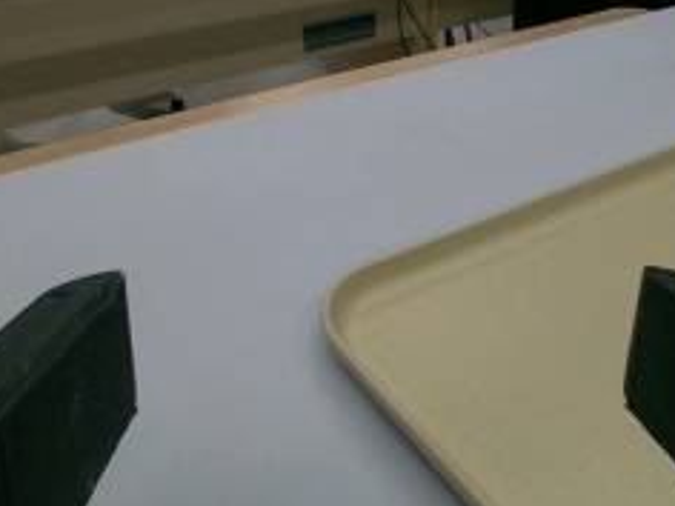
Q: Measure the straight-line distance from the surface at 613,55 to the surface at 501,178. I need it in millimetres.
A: 245
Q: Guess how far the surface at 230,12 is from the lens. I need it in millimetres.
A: 1379
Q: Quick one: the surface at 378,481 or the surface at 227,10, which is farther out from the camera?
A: surface at 227,10
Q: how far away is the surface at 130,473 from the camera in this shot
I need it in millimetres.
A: 188
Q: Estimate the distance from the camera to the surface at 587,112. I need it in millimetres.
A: 409
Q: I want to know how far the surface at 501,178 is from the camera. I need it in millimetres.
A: 340
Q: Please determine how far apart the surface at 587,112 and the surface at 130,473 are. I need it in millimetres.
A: 354
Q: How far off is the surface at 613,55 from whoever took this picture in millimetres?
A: 508
